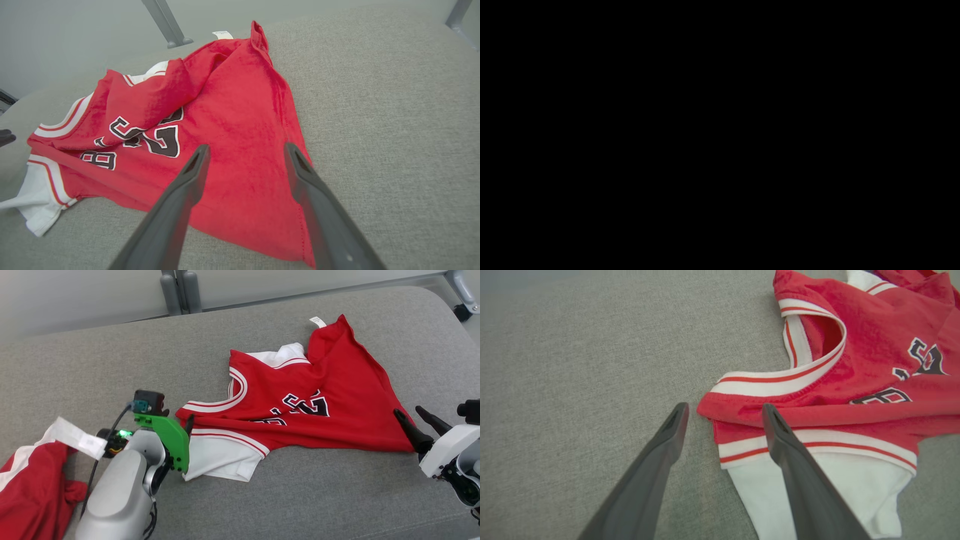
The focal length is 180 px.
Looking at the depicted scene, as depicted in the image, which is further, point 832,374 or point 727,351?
point 727,351

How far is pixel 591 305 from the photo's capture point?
0.631 feet

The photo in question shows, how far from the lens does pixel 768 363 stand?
0.572ft

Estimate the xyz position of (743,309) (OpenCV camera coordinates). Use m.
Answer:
(0.027, -0.101, 0.203)

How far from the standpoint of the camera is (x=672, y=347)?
0.571 feet

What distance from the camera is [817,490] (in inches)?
2.34

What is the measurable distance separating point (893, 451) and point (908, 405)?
0.123 feet

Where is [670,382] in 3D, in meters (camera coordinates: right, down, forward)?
(-0.043, -0.014, 0.158)

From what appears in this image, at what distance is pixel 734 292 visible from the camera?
0.712 ft

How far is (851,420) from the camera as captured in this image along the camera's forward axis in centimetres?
13.0

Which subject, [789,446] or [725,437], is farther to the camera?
[725,437]

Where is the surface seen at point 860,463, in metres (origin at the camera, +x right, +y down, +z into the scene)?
(0.105, 0.048, 0.132)

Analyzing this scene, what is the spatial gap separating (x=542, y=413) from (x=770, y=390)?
0.178 m

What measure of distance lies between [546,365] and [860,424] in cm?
26.9

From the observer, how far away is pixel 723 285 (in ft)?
0.731

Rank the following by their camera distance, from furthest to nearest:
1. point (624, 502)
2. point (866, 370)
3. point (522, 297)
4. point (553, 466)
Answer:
point (522, 297), point (866, 370), point (553, 466), point (624, 502)

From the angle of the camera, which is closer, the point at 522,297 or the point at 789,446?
the point at 789,446

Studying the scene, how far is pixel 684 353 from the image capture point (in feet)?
0.564

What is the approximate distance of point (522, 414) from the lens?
0.452 ft

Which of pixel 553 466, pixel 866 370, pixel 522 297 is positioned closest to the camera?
pixel 553 466

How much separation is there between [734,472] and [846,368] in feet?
0.416

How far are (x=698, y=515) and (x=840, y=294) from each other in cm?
22.5

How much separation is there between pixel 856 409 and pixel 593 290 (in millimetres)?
292
